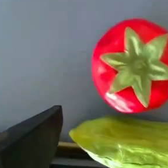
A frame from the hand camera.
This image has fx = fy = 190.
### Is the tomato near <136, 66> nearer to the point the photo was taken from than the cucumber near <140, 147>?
Yes.

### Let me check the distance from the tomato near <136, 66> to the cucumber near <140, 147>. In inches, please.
2.7 in.

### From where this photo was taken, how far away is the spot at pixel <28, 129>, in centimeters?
8.0 cm.

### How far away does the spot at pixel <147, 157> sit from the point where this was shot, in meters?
0.141 m.

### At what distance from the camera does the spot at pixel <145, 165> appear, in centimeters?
14.1 cm.

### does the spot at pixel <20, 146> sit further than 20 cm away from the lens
No.

